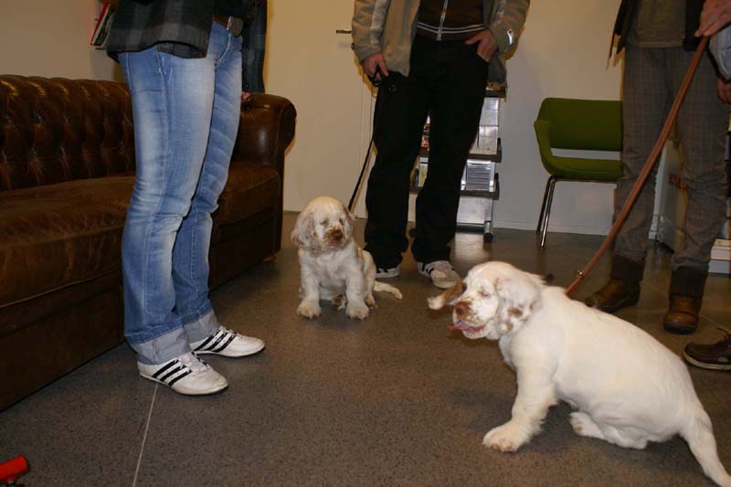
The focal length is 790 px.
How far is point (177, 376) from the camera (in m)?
2.121
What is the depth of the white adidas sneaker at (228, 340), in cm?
242.0
